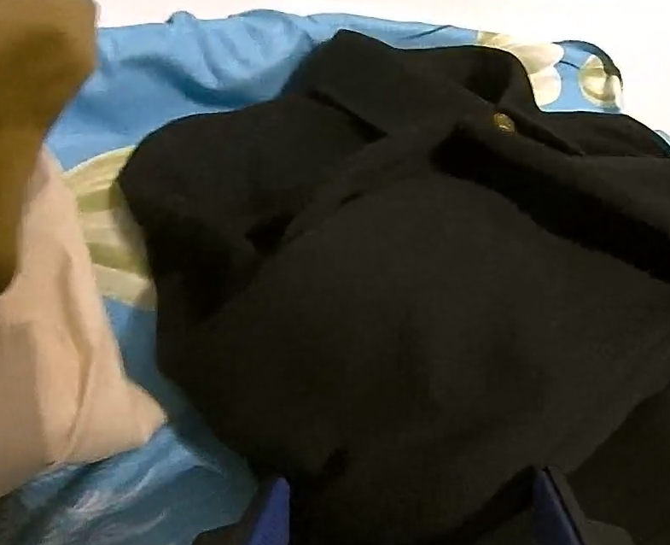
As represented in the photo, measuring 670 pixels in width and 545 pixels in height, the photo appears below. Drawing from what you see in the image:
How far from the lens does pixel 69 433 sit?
112mm

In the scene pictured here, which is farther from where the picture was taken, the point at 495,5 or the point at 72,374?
the point at 495,5

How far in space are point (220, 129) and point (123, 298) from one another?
0.10 metres

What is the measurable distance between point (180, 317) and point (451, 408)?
97 mm

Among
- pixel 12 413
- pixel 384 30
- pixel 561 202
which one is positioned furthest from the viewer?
pixel 384 30

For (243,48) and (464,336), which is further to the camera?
(243,48)

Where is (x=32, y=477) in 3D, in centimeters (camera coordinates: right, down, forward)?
(-7.6, 4.6, 10.5)

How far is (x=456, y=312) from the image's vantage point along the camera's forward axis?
0.15 metres

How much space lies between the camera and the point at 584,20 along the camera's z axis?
450 millimetres

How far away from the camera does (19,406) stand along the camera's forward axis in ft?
0.33

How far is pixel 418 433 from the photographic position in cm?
12.4

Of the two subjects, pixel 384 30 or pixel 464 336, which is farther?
pixel 384 30

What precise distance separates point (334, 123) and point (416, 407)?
179 millimetres

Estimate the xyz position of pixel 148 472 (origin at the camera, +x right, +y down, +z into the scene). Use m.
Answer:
(-0.056, 0.056, 0.138)

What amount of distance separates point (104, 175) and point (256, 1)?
162 millimetres

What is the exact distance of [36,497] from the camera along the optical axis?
0.12m

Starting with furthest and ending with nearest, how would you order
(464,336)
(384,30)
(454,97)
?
1. (384,30)
2. (454,97)
3. (464,336)

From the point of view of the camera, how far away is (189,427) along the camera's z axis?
152 mm

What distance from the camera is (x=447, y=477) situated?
114 mm

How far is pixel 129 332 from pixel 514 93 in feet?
0.92

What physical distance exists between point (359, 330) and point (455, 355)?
0.089 feet

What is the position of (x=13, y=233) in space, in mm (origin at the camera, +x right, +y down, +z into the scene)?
(-68, -10, 95)

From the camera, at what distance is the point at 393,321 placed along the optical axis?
0.476ft
